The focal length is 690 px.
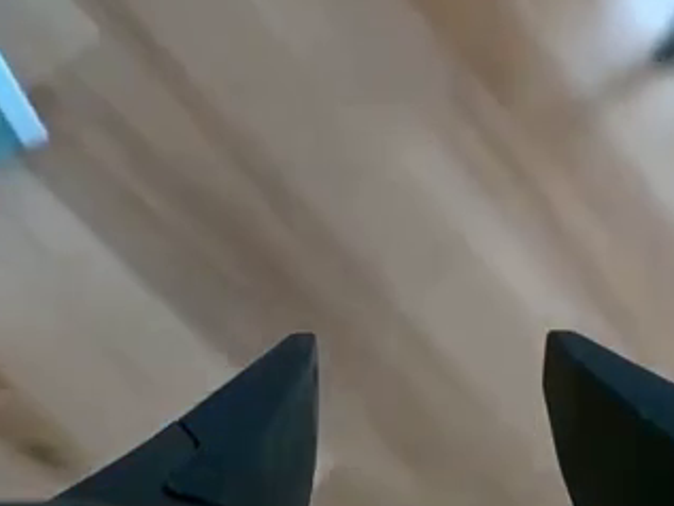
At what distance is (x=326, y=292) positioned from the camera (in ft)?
0.748

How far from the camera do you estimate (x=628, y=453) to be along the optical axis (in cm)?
7.7

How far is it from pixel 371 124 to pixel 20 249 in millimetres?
116

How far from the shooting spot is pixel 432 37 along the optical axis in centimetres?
24.7

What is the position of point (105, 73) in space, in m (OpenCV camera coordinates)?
(-0.069, -0.054, 0.210)

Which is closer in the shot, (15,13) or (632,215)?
(15,13)

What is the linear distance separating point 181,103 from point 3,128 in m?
0.051

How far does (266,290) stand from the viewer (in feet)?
0.727

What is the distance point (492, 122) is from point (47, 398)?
174 mm

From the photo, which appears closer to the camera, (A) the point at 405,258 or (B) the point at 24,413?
(B) the point at 24,413

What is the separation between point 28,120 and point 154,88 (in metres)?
0.037

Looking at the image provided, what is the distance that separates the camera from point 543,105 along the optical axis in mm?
260

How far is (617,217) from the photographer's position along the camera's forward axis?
0.268 m

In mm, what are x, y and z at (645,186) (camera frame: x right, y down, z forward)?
(126, -27, 274)

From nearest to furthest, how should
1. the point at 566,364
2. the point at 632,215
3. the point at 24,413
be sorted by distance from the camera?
1. the point at 566,364
2. the point at 24,413
3. the point at 632,215

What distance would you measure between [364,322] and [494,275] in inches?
2.09

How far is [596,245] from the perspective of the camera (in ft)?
0.866

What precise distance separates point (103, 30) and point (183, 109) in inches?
1.29

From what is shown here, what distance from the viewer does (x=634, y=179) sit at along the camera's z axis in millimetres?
272

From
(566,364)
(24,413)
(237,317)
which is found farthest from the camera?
(237,317)

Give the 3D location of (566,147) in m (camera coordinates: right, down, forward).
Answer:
(0.090, -0.041, 0.263)

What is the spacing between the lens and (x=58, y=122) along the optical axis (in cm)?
20.5
